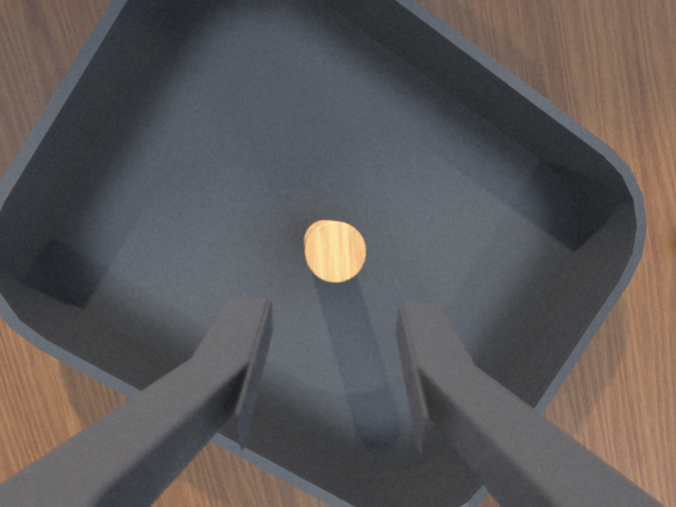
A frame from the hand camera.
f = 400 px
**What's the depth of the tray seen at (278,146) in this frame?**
around 24.5 cm

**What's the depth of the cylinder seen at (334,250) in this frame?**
around 17.4 cm

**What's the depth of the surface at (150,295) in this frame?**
around 24.7 cm

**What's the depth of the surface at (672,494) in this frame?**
around 29.9 cm

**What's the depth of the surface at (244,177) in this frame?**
around 24.5 cm

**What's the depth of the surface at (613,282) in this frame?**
around 22.7 cm

